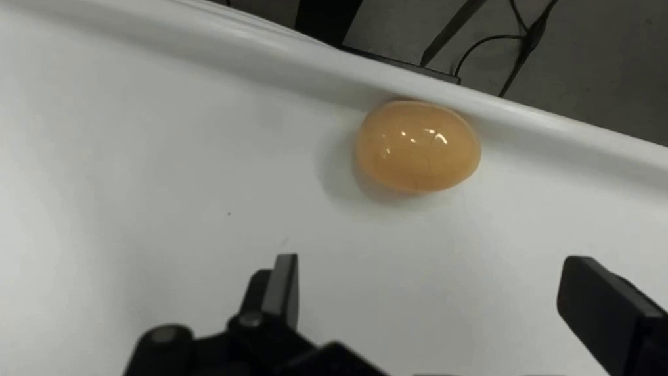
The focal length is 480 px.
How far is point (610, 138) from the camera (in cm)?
26.9
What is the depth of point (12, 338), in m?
0.257
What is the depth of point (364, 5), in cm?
106.8
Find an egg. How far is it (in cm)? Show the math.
Position in the image: (420, 148)
Endpoints: (356, 135), (479, 160)
Size in pixels = √((479 − 356)² + (160 − 135)²) = 126 px
True size ≈ 6.6 cm
Distance = focal length × true size / size in pixels = 480 × 6.6 / 126 = 25.1 cm
